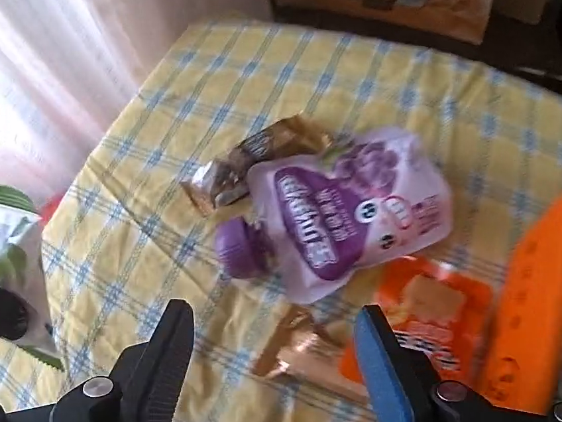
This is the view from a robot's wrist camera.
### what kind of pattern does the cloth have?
it has a plaid pattern of blue and white lines on a yellow background.

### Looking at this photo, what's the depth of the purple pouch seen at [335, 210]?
Somewhere near 20.7 centimetres.

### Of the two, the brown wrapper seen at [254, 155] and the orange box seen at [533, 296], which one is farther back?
The brown wrapper is more distant.

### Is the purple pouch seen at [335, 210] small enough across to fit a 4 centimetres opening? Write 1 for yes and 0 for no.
0

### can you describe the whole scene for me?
a gripper with two dark fingers is held over a table covered with a yellow checked cloth. a pale purple pouch with a purple cap lies in the middle, with two shiny brownish wrapped items and an orange packet around it. there's also something bright orange at the right edge, a green and white package at the left, and a pale curtain in the upper left.

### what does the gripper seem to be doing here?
it looks like it's reaching over the table to pick up one of the packaged snacks.

